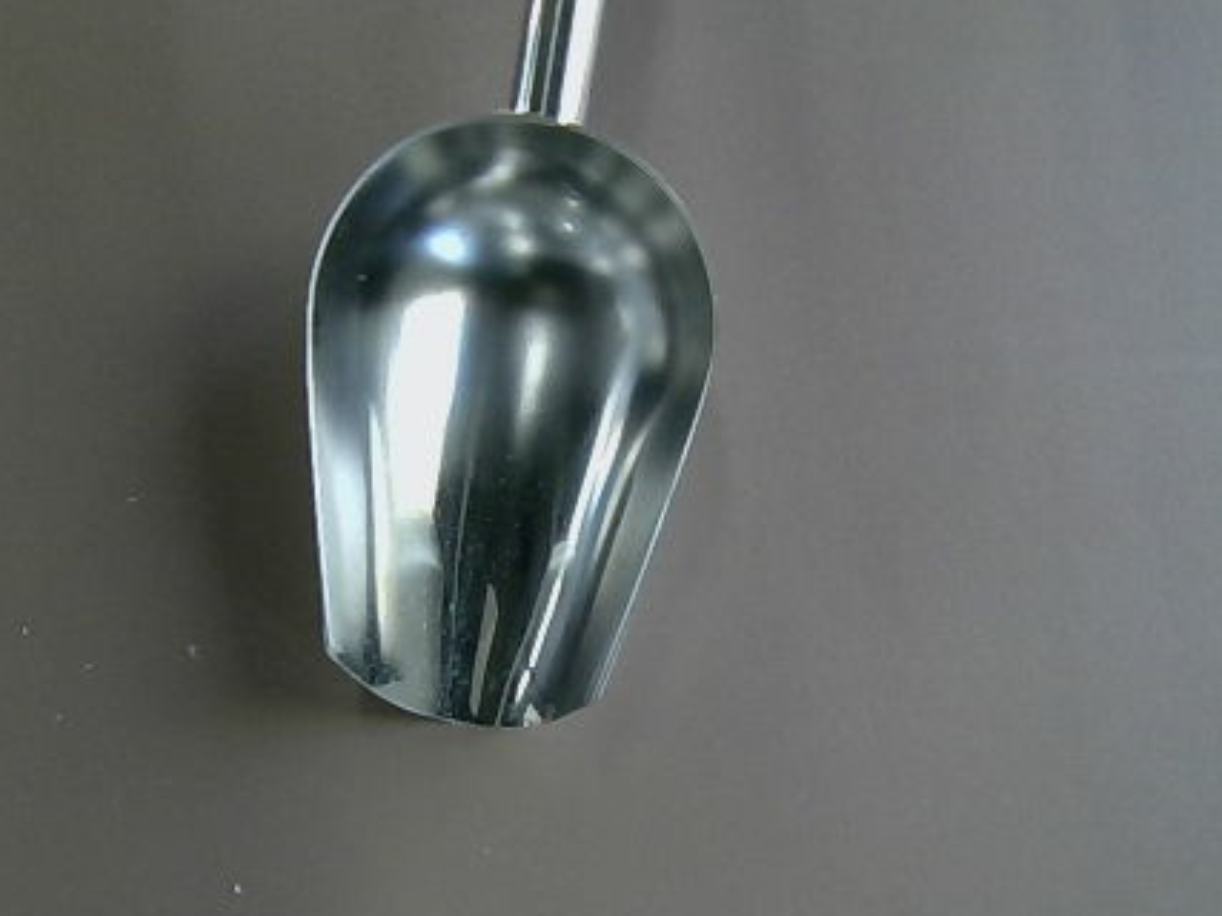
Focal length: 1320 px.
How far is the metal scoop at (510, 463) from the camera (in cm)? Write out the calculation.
Actual size ≈ 14.8 cm
Endpoints: (510, 110), (510, 725)
Size in pixels = 725 - 110 = 615 px
Distance = focal length * actual size / size in pixels = 1320 * 14.8 / 615 = 31.8 cm
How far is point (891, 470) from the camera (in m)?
0.36
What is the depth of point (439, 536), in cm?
33.2
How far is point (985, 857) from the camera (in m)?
0.36
